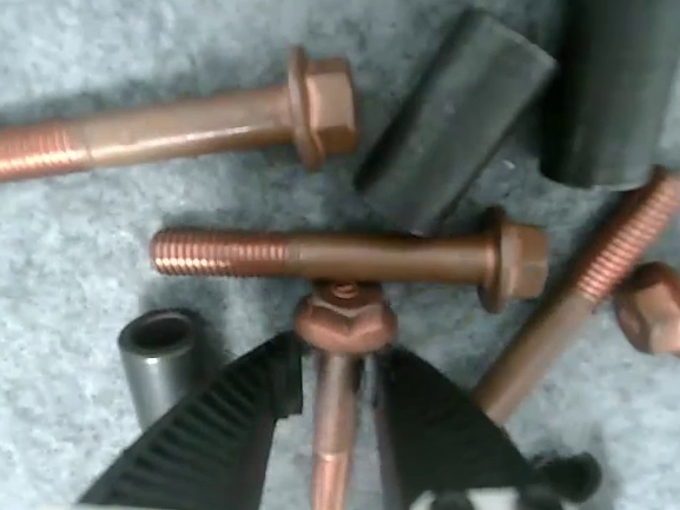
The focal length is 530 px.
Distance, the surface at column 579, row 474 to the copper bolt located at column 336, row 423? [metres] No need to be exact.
0.06 metres.
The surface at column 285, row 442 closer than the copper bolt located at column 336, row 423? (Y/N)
N.
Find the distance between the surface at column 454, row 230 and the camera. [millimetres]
118 millimetres.
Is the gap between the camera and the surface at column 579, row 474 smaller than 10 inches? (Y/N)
Y.
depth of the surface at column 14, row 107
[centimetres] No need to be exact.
11 centimetres.
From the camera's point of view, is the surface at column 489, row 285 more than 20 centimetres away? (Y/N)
N.
